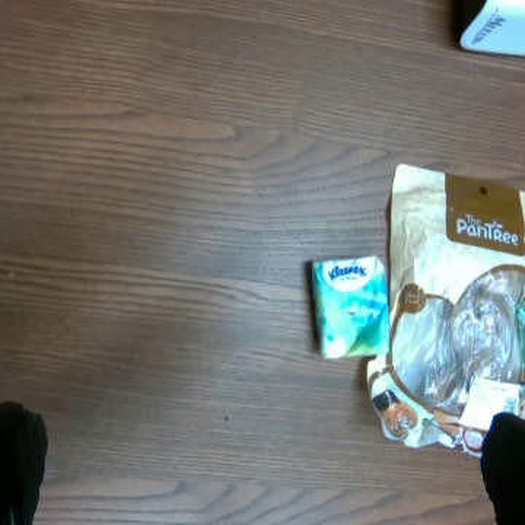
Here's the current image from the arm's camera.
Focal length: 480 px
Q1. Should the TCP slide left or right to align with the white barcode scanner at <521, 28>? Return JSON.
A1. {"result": "right"}

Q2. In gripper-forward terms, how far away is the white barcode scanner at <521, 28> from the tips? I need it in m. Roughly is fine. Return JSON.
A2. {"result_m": 0.36}

